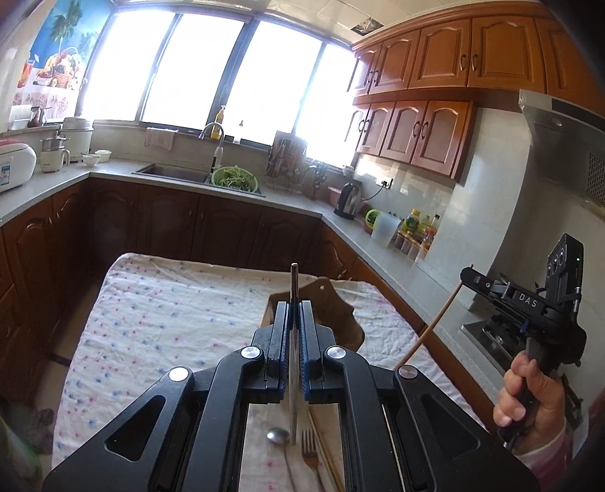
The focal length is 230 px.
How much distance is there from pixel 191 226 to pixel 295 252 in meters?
0.660

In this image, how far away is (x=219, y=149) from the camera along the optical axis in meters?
1.448

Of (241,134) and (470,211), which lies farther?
(241,134)

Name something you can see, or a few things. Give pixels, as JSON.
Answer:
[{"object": "flat metal utensil", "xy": [294, 288]}]

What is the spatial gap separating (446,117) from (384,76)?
583mm

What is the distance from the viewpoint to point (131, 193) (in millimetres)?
1028

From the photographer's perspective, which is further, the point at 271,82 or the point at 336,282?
the point at 271,82

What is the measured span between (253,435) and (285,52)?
7.548 ft

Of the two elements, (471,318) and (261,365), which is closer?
(261,365)

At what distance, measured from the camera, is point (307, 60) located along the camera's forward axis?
1.555 m

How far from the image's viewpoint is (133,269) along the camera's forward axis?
472 millimetres

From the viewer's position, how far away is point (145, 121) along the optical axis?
144.6cm

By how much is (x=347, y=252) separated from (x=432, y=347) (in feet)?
2.052

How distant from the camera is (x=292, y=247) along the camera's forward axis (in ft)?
4.783

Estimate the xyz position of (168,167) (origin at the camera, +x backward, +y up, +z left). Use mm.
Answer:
(-1426, 571, 872)

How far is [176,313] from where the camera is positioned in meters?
0.414

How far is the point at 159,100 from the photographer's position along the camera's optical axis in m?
1.409

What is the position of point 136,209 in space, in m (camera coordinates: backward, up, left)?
(-1.078, 0.213, 0.856)
